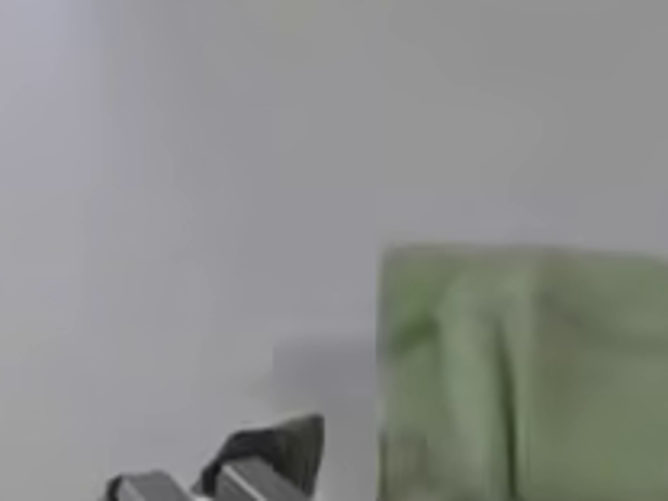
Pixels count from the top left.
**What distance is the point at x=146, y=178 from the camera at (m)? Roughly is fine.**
0.38 m.

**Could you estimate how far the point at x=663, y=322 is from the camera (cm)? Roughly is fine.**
28 cm.

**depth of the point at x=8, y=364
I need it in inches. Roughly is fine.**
12 in.

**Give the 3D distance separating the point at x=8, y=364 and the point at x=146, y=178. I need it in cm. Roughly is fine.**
9 cm.

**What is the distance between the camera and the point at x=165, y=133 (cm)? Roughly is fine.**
40 cm.

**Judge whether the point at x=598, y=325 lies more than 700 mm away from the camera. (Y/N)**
N.

